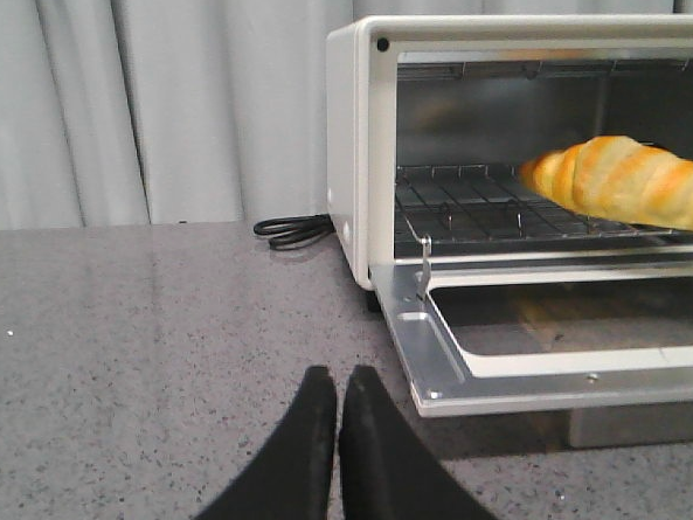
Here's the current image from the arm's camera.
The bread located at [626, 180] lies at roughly 36.2 centimeters from the camera.
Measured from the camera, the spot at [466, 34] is 34.9 centimeters away.
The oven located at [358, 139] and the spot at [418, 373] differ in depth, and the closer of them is the spot at [418, 373].
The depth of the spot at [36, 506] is 24.7 centimeters.
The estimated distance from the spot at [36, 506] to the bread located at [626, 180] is 36.0 centimeters.
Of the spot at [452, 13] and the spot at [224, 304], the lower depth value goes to the spot at [224, 304].
